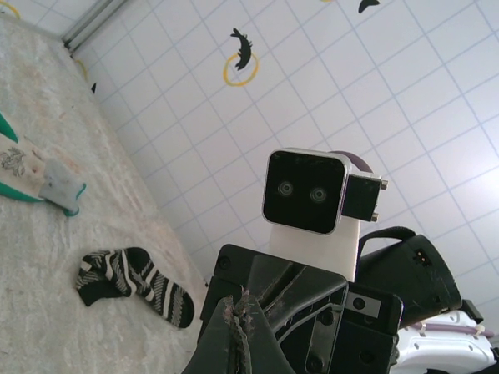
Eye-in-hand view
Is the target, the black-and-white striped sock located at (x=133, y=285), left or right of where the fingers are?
Left
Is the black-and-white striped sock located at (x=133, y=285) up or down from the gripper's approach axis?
Down
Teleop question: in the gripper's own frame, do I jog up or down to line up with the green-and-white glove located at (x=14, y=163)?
Down
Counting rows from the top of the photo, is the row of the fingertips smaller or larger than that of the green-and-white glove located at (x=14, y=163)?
Larger
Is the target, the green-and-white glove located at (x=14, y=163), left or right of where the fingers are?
Left
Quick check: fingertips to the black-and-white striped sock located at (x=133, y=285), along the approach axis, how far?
30.9 centimetres
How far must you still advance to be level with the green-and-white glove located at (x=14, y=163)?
32.6 centimetres
